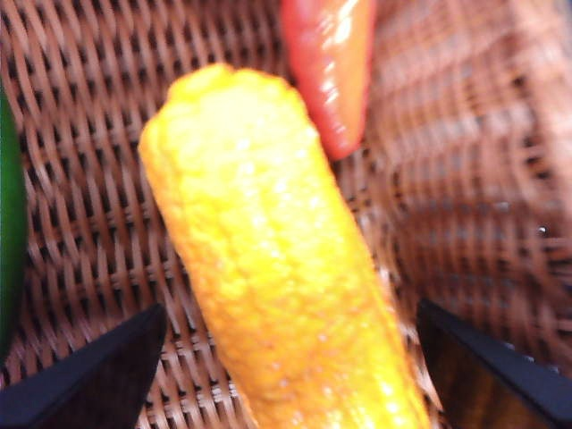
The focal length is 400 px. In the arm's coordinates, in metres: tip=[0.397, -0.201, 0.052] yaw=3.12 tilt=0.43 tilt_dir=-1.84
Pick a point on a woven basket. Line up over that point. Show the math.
Woven basket: pixel (446, 180)
Going straight down, the gripper lands at: (295, 312)
Error right in the picture ≈ 0.042 m
Error up in the picture ≈ 0.039 m
Picture right, in the arm's axes = (cos(yaw), sin(yaw)) = (cos(3.12), sin(3.12)) = (-1.000, 0.022)
Picture up, in the arm's axes = (-sin(yaw), cos(yaw)) = (-0.022, -1.000)
Move = error right * picture right + error up * picture up = 0.042 * (-1.000, 0.022) + 0.039 * (-0.022, -1.000) = (-0.043, -0.038) m
New position = tip + move = (0.397, -0.201) + (-0.043, -0.038) = (0.354, -0.239) m
Length of the move = sqrt((-0.043)^2 + (-0.038)^2) = 0.057 m
Lined up before moving (within 0.02 m)? 0.057 >= 0.02, so no
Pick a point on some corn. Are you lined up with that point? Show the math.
Corn: pixel (276, 269)
Going straight down, the gripper lands at: (295, 312)
Error right in the picture ≈ -0.007 m
Error up in the picture ≈ 0.015 m
Picture right, in the arm's axes = (cos(yaw), sin(yaw)) = (cos(3.12), sin(3.12)) = (-1.000, 0.022)
Picture up, in the arm's axes = (-sin(yaw), cos(yaw)) = (-0.022, -1.000)
Move = error right * picture right + error up * picture up = -0.007 * (-1.000, 0.022) + 0.015 * (-0.022, -1.000) = (0.007, -0.015) m
New position = tip + move = (0.397, -0.201) + (0.007, -0.015) = (0.404, -0.216) m
Length of the move = sqrt(0.007^2 + (-0.015)^2) = 0.017 m
Lined up (within 0.02 m)? 0.017 < 0.02, so yes
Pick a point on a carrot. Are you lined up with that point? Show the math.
Carrot: pixel (332, 63)
Going straight down, the gripper lands at: (295, 312)
Error right in the picture ≈ 0.009 m
Error up in the picture ≈ 0.071 m
Picture right, in the arm's axes = (cos(yaw), sin(yaw)) = (cos(3.12), sin(3.12)) = (-1.000, 0.022)
Picture up, in the arm's axes = (-sin(yaw), cos(yaw)) = (-0.022, -1.000)
Move = error right * picture right + error up * picture up = 0.009 * (-1.000, 0.022) + 0.071 * (-0.022, -1.000) = (-0.011, -0.071) m
New position = tip + move = (0.397, -0.201) + (-0.011, -0.071) = (0.386, -0.272) m
Length of the move = sqrt((-0.011)^2 + (-0.071)^2) = 0.072 m
Lined up (within 0.02 m)? 0.072 >= 0.02, so no
